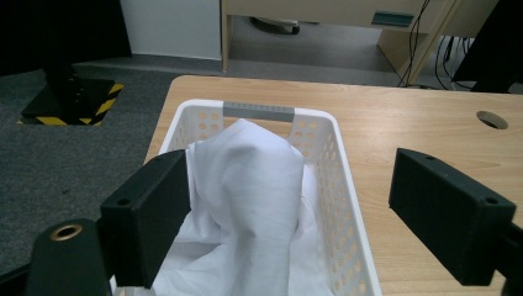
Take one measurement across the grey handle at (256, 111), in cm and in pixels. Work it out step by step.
Actual size ≈ 7.8 cm
Edge pixels: (224, 109), (294, 115)
Apparent size = √((294 − 224)² + (115 − 109)²) = 70 px
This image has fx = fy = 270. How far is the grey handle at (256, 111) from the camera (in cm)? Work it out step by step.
Depth = focal length × actual size ÷ apparent size = 270 × 7.8 ÷ 70 = 30.1 cm
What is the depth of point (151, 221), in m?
0.069
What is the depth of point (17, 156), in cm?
107.1
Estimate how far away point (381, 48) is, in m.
2.058
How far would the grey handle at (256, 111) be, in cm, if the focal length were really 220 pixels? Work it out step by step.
Depth = focal length × actual size ÷ apparent size = 220 × 7.8 ÷ 70 = 24.5 cm
